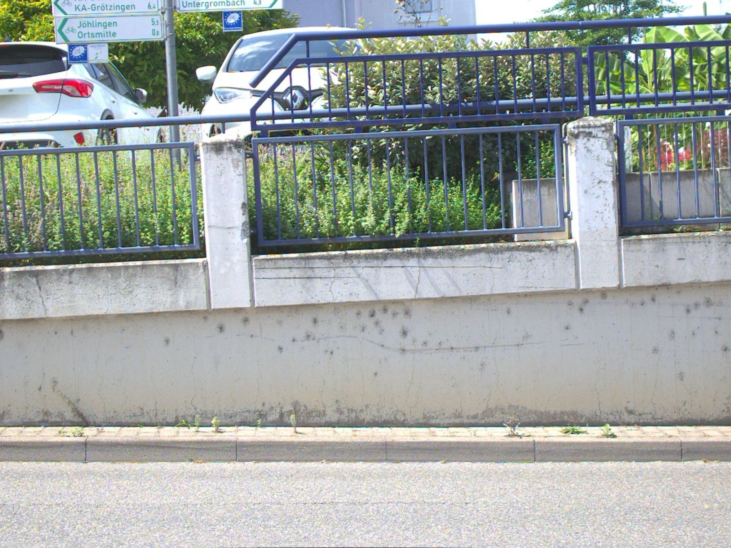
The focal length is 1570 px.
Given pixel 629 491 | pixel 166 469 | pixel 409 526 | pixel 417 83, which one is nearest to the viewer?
pixel 409 526

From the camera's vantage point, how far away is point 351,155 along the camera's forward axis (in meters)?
12.1

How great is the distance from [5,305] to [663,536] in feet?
16.0

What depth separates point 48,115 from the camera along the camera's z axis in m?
13.3

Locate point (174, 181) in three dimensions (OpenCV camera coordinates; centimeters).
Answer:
(-143, -69, 1168)

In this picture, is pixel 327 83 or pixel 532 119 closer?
pixel 532 119

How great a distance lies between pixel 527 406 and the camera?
36.0ft

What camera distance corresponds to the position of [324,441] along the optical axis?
10612 mm

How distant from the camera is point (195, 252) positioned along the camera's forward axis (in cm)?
1090

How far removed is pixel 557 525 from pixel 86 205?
4523mm

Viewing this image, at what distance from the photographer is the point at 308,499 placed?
9.09m

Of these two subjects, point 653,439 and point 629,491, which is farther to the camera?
point 653,439

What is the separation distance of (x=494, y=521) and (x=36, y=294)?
387 centimetres

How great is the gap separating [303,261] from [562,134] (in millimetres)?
2008

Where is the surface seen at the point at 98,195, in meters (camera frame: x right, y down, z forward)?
(-1.96, -0.58, 11.48)

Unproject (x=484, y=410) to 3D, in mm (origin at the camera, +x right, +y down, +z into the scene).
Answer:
(837, 953, 10978)

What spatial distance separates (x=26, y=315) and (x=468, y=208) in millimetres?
3173

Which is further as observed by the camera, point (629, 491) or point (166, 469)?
point (166, 469)

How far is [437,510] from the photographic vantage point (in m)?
8.84

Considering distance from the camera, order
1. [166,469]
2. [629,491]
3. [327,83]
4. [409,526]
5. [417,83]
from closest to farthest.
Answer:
[409,526] < [629,491] < [166,469] < [417,83] < [327,83]

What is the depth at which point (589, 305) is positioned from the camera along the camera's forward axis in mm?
10980

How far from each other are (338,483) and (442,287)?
1.77 metres

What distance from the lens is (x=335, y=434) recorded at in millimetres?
10739
